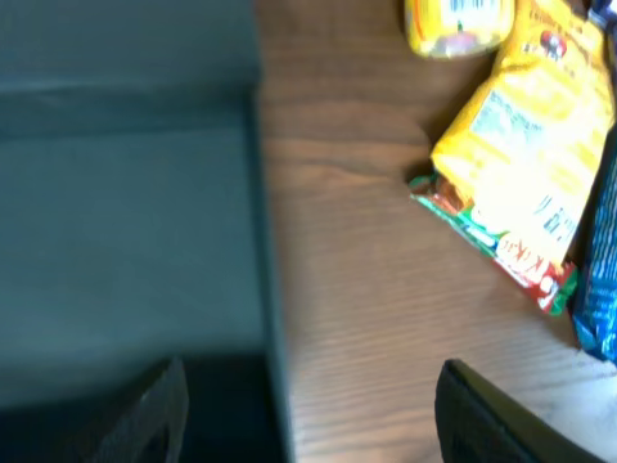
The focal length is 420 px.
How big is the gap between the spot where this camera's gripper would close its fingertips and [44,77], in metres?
0.13

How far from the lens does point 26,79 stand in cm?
14.0

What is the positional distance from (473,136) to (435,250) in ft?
0.25

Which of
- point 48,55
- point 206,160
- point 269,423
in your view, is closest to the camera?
point 48,55

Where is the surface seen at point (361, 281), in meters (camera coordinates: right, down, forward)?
(0.033, 0.031, 0.259)

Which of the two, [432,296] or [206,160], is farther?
[432,296]

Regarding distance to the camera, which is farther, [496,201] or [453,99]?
[453,99]

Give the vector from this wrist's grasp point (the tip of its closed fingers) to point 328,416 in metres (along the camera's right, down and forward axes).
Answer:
(0.014, 0.082, 0.166)

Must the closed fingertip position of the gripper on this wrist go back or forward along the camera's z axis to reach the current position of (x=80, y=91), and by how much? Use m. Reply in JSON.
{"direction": "forward", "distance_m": 0.054}

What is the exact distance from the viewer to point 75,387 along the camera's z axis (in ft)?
0.75

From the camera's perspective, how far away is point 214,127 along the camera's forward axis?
0.757 ft

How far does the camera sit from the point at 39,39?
0.14 metres

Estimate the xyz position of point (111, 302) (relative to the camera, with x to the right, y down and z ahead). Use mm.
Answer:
(-108, 39, 228)

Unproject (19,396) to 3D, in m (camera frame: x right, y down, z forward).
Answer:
(-0.155, 0.089, 0.221)

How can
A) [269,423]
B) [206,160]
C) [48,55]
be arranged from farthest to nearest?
[269,423] > [206,160] > [48,55]

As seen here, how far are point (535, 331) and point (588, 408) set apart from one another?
80mm

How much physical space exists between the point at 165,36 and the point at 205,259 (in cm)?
12.1

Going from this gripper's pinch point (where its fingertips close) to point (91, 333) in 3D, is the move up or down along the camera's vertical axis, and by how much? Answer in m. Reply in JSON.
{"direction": "down", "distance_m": 0.022}

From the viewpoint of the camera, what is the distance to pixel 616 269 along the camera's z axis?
25.6 cm

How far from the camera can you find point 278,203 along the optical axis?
24.4 cm

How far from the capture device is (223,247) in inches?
9.39

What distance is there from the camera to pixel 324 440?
10.34 inches

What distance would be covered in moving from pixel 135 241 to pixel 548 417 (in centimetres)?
30.6

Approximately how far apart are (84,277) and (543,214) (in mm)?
258

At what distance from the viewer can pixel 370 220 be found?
0.844ft

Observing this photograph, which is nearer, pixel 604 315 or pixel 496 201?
pixel 496 201

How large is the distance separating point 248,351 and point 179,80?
0.16 metres
